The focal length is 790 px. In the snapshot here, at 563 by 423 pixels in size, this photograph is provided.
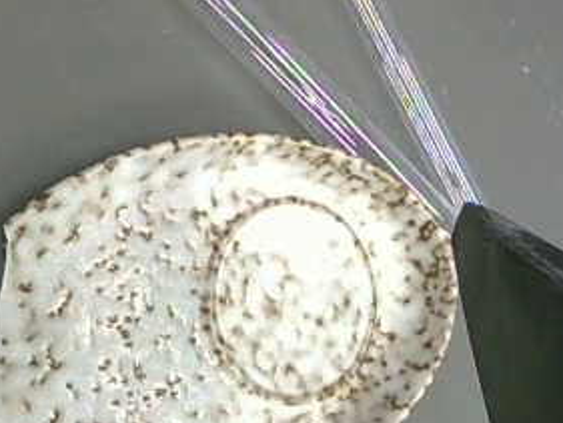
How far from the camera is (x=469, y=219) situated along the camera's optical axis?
144 mm

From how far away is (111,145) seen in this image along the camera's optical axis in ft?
0.780

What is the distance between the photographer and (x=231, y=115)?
264 millimetres

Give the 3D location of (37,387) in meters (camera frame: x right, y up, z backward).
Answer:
(-0.066, -0.047, -0.210)

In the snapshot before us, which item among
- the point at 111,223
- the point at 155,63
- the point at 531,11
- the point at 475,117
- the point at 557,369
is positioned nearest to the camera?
the point at 557,369

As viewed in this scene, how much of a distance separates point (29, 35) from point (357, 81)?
12.6 centimetres

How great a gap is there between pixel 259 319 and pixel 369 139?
0.277ft

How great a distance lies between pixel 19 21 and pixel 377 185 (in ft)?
0.430

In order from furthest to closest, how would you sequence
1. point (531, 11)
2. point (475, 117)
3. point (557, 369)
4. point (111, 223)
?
point (531, 11) > point (475, 117) > point (111, 223) > point (557, 369)

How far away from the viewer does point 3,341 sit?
0.207m

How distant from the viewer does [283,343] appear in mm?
257

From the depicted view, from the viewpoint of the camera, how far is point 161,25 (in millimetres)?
253

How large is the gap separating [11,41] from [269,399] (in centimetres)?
13.5

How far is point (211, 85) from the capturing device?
261mm

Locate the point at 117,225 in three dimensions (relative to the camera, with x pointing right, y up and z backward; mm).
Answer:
(-49, -4, -231)

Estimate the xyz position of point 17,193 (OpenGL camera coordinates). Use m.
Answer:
(-0.076, 0.005, -0.220)

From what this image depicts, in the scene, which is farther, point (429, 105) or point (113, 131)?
point (429, 105)

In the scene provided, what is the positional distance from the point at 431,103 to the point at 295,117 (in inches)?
2.70

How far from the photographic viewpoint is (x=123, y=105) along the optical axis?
24.2cm

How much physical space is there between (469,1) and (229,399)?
0.203 metres

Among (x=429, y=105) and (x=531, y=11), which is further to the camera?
(x=531, y=11)

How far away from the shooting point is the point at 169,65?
253 mm
